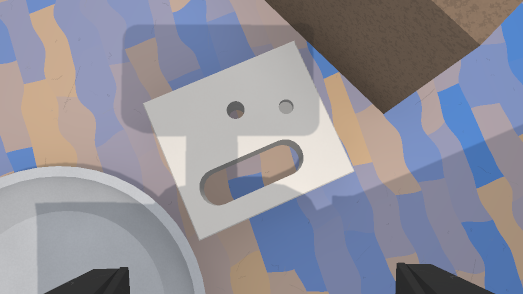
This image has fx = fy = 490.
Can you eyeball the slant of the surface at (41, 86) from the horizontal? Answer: roughly 0 deg
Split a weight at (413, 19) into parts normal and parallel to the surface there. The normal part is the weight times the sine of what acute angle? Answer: roughly 0 deg
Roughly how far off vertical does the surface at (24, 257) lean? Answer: roughly 90 deg
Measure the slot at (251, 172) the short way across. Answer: roughly 1.7 cm
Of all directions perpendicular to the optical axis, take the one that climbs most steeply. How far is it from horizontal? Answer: roughly 7 deg
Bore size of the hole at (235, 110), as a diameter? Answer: roughly 0.8 cm
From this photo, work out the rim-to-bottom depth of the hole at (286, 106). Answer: roughly 0.5 cm
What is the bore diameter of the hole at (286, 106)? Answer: roughly 0.7 cm
